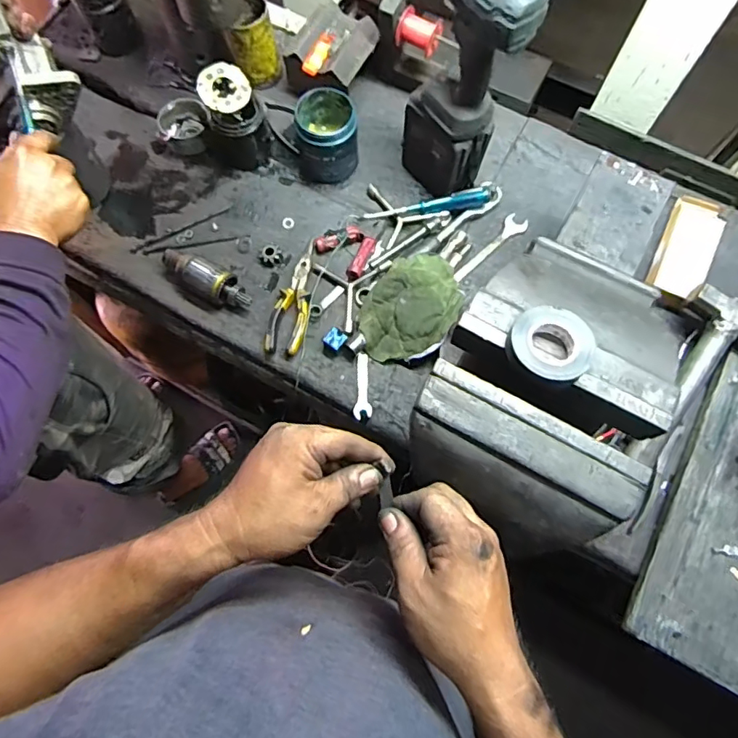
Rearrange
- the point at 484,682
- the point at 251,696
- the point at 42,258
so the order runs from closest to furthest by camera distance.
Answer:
the point at 251,696, the point at 484,682, the point at 42,258

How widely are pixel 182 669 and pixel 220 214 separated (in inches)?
27.03

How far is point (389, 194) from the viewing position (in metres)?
0.827

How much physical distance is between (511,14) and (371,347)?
1.350 feet

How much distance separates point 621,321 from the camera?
1.596ft

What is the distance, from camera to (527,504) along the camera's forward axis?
0.437 metres

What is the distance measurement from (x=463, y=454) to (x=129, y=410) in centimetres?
63.9

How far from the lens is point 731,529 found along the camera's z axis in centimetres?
64.4

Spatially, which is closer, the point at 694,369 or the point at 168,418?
the point at 694,369

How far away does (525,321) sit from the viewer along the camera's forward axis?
1.466ft

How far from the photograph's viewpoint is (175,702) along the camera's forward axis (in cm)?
26.9

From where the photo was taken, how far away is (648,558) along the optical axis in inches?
25.33

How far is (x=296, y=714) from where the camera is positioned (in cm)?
30.1

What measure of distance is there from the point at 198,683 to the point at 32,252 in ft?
1.546

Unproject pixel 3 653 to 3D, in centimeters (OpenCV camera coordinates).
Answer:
(-23.8, 18.5, 33.9)

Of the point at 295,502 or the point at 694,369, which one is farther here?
the point at 694,369

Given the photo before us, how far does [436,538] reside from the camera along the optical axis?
1.196 feet

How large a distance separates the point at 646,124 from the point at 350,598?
36.01 inches

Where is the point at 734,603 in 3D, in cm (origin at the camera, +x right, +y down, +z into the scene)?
(43.2, 27.7, 61.7)

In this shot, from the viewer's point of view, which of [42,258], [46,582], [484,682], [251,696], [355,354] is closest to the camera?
[251,696]

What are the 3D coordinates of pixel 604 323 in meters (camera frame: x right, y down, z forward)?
(0.217, -0.042, 0.480)

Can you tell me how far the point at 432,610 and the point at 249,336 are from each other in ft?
1.679

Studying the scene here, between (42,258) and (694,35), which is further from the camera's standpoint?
(694,35)
